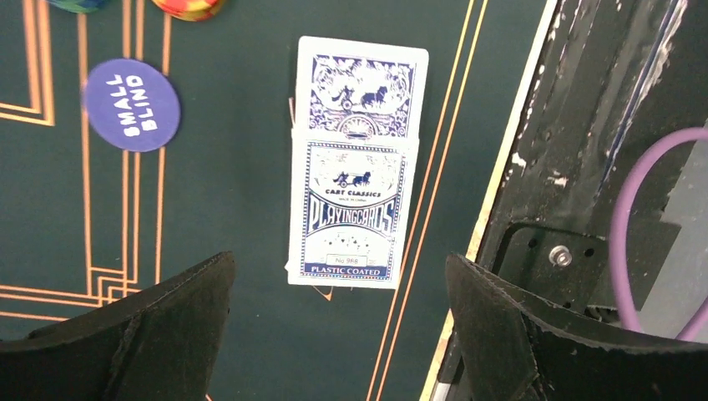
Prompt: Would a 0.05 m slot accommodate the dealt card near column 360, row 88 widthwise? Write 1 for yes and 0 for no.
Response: 0

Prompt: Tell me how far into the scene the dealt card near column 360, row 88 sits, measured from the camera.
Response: about 178 mm

